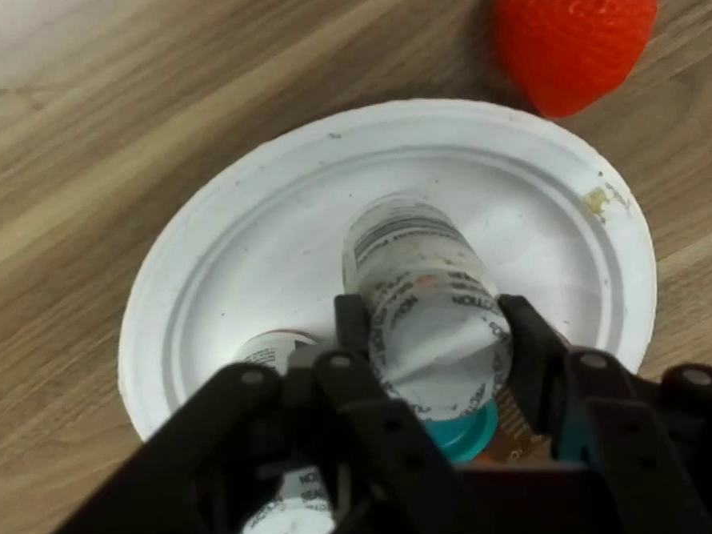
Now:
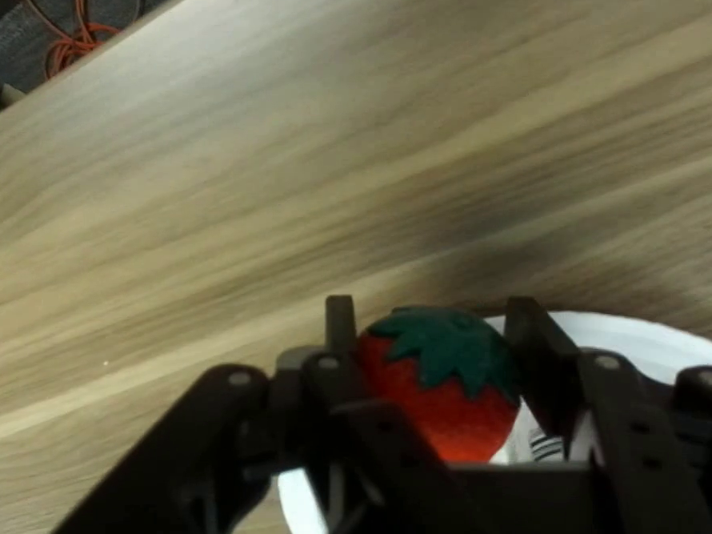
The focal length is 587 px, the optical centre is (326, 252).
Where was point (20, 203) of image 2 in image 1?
out of view
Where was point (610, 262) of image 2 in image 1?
[426, 59]
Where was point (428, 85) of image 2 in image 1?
out of view
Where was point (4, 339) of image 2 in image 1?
out of view
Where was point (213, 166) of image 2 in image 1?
out of view
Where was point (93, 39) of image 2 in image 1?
out of view
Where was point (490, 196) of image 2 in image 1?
out of view
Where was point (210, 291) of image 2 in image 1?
out of view
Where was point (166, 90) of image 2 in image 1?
out of view
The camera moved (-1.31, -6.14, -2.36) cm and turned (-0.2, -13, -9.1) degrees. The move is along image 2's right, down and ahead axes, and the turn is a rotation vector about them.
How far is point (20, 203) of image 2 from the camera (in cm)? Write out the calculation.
In image 1: out of view, so can't triangulate
Depth ≈ 24.2 cm
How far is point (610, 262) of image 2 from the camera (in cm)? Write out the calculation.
In image 1: (426, 59)
Lens distortion: small
Corrected for the turn = (426, 59) rotated by (0.2, 13, 9.1) degrees = (604, 73)
Disparity in y = 73 − 262 = -189 px
Pixels from centre = 73 − 252 = -179 px
Depth = (focal length × move down − pixels from centre × move ahead) / disparity = (587 × (-6.14) − (-179) × (-2.36)) / (-189) = (-3604.18 − 422.44) / (-189) = -4026.62 / (-189) = 21.3 cm
